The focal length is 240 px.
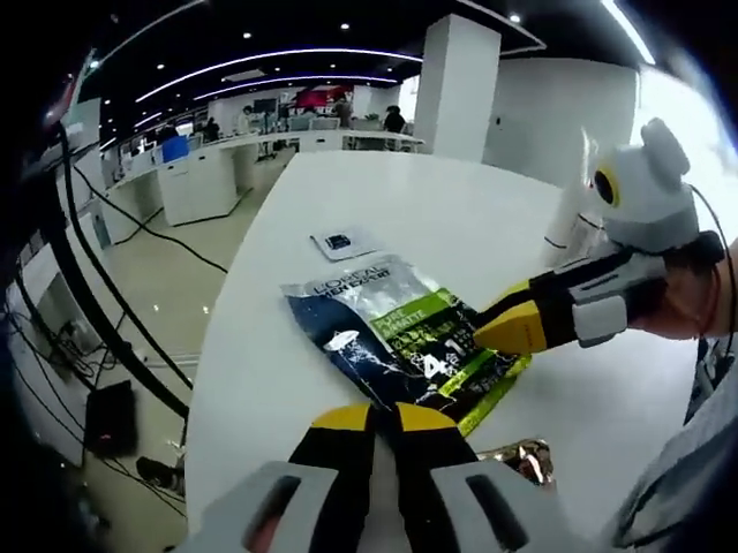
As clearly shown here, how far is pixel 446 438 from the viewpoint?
0.075 m

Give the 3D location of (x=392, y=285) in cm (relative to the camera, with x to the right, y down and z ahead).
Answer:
(1.1, -0.5, 19.8)

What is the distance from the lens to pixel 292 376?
5.06 inches

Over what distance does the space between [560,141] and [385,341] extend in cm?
313.7

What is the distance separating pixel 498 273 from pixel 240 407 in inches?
9.74

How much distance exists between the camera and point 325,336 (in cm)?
14.9

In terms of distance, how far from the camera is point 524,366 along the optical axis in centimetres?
14.1

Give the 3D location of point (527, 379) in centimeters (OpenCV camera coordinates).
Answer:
(10.0, 6.0, 13.4)

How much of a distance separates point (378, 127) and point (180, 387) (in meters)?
3.809

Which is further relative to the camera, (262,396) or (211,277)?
(211,277)

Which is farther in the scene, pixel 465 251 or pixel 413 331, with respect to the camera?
pixel 465 251

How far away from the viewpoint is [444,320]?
0.555ft

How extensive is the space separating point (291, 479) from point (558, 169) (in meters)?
3.128

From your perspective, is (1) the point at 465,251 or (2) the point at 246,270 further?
(1) the point at 465,251

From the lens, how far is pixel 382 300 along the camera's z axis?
182 mm

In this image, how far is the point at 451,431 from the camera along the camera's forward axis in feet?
0.260

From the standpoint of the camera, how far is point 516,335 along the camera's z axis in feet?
0.401
